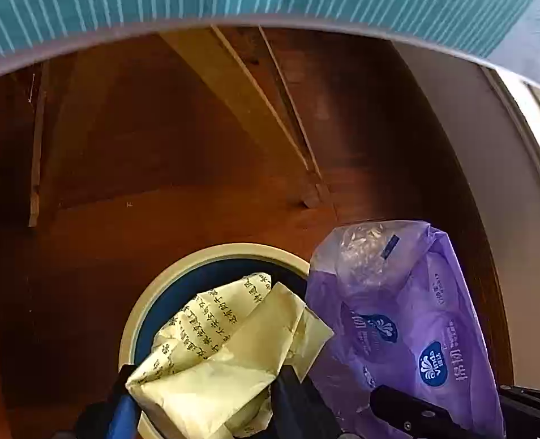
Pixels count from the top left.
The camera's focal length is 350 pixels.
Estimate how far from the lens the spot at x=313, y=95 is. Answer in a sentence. The spot at x=313, y=95 is at a depth of 78.8cm.
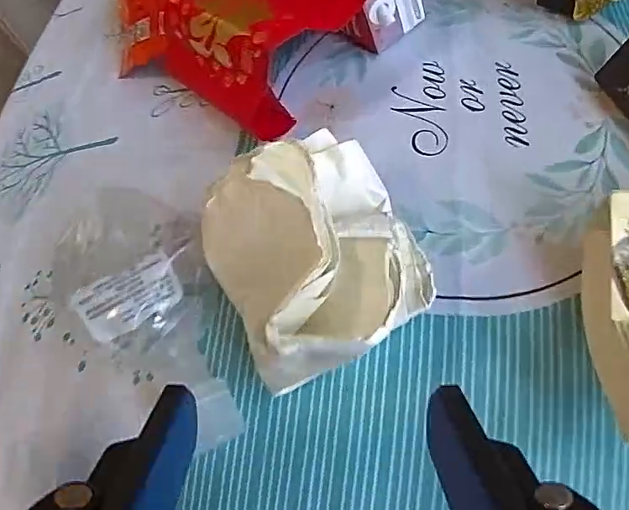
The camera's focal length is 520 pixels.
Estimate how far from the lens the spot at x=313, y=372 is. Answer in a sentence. The spot at x=313, y=372 is at a depth of 17.0cm.
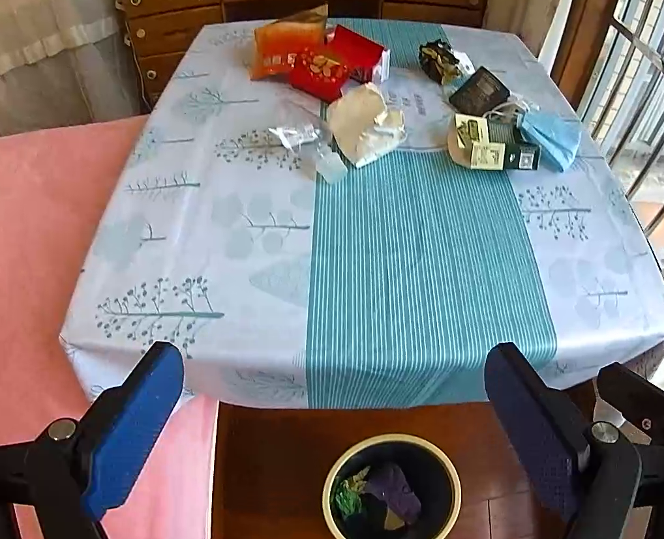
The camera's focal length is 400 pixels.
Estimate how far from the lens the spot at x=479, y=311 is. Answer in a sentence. The spot at x=479, y=311 is at a depth of 34.9cm.
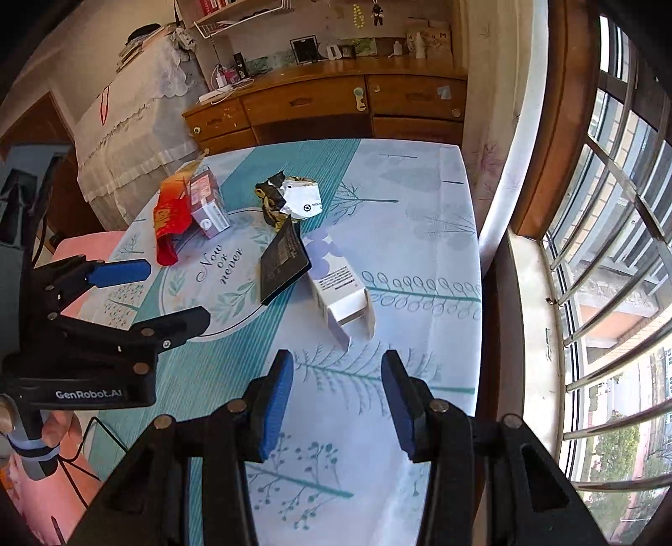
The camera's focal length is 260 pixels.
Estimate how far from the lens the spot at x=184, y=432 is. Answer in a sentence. The spot at x=184, y=432 is at a depth of 6.4cm.
